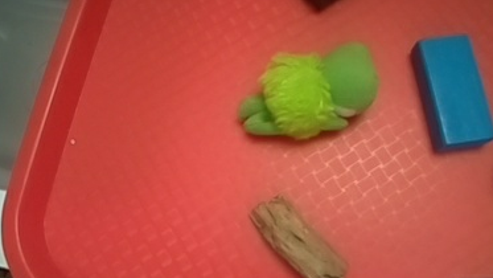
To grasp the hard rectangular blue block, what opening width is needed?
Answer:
0.032 m
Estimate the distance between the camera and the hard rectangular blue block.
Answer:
0.223 m
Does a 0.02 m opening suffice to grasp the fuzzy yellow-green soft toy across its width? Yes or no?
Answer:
no
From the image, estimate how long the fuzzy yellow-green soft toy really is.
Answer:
0.067 m
